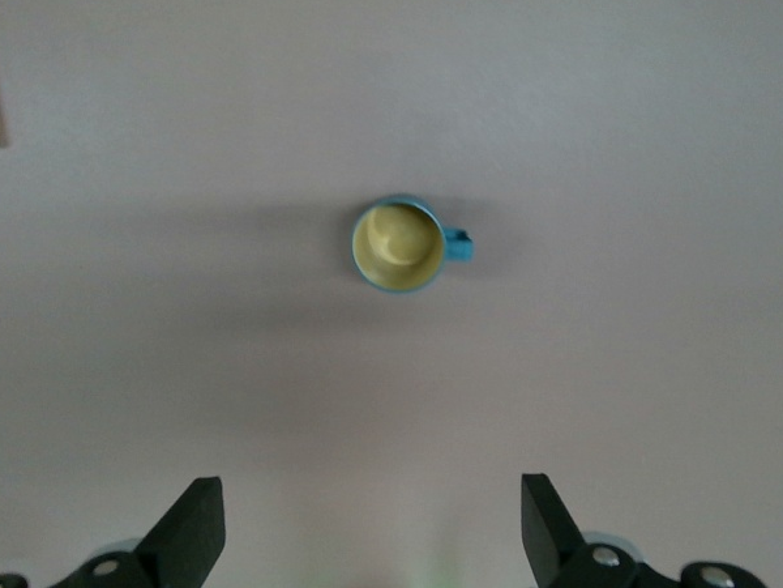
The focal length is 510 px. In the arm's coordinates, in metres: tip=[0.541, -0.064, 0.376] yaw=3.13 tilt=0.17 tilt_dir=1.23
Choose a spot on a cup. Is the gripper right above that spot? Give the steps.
Cup: pixel (401, 245)
Going straight down, the gripper lands at: (411, 257)
Error right in the image ≈ -0.011 m
Error up in the image ≈ 0.014 m
Image right, in the arm's axes = (cos(yaw), sin(yaw)) = (cos(3.13), sin(3.13)) = (-1.000, 0.012)
Image up, in the arm's axes = (-sin(yaw), cos(yaw)) = (-0.012, -1.000)
Move = error right · image right + error up · image up = -0.011 · (-1.000, 0.012) + 0.014 · (-0.012, -1.000) = (0.011, -0.014) m
New position = tip + move = (0.541, -0.064) + (0.011, -0.014) = (0.552, -0.078) m
Length of the move = √(0.011² + (-0.014)²) = 0.018 m
Lined up (within 0.02 m)? 0.018 < 0.02, so yes
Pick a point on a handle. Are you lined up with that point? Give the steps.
Handle: pixel (460, 245)
Going straight down, the gripper lands at: (411, 257)
Error right in the image ≈ 0.046 m
Error up in the image ≈ 0.027 m
Image right, in the arm's axes = (cos(yaw), sin(yaw)) = (cos(3.13), sin(3.13)) = (-1.000, 0.012)
Image up, in the arm's axes = (-sin(yaw), cos(yaw)) = (-0.012, -1.000)
Move = error right · image right + error up · image up = 0.046 · (-1.000, 0.012) + 0.027 · (-0.012, -1.000) = (-0.046, -0.026) m
New position = tip + move = (0.541, -0.064) + (-0.046, -0.026) = (0.495, -0.090) m
Length of the move = √((-0.046)² + (-0.026)²) = 0.053 m
Lined up (within 0.02 m)? 0.053 ≥ 0.02, so no
